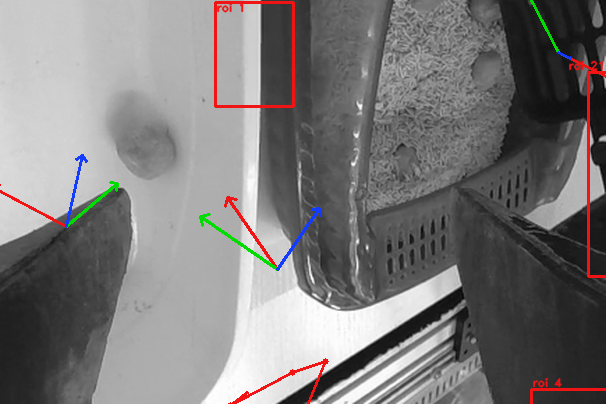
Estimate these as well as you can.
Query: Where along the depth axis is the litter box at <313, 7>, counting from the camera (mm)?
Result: 241 mm
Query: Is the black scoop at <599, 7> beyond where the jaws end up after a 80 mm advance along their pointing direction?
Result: yes
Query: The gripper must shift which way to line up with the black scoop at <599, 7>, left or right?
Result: right
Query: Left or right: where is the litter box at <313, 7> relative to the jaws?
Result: right
